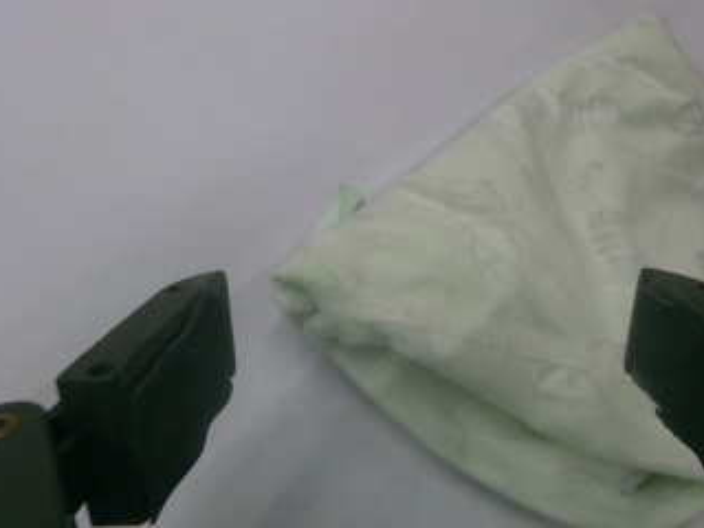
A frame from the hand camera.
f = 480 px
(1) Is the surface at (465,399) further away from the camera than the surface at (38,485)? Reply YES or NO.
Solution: YES
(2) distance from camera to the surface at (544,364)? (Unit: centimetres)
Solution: 12.2cm
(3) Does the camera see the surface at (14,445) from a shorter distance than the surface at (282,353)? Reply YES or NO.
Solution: YES
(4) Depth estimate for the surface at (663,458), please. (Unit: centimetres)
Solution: 10.4cm
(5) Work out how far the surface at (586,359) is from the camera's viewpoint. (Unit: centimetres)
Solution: 12.1cm
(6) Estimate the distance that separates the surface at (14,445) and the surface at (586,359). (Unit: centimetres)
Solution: 11.9cm
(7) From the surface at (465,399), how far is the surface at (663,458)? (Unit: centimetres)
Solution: 4.7cm
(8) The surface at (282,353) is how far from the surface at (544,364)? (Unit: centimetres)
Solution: 7.2cm
